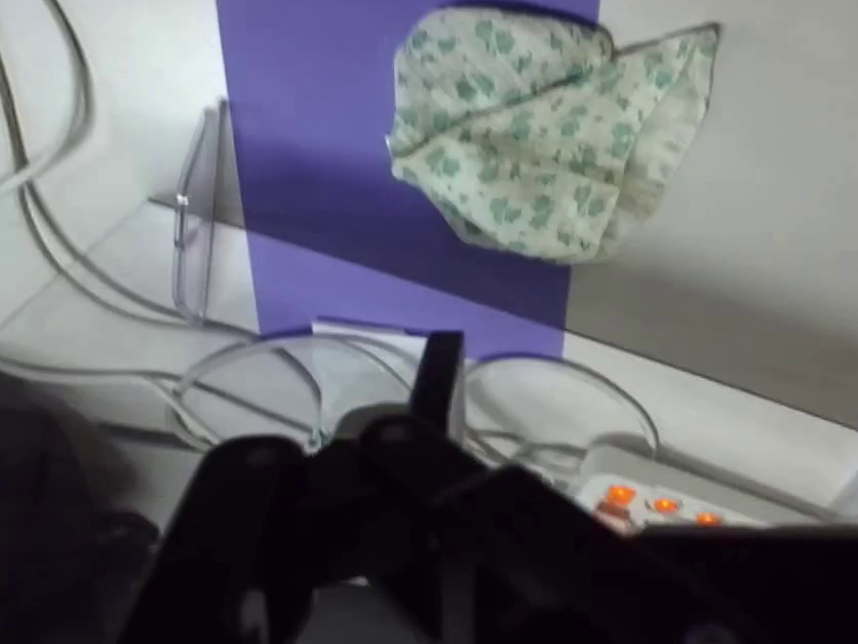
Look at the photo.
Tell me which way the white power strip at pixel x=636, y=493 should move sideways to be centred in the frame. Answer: left
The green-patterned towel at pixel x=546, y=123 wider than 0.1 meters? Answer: yes
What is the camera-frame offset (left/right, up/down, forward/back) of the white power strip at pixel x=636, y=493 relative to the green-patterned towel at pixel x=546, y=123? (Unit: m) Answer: right: 0.081 meters, then down: 0.289 meters, then forward: 0.140 meters
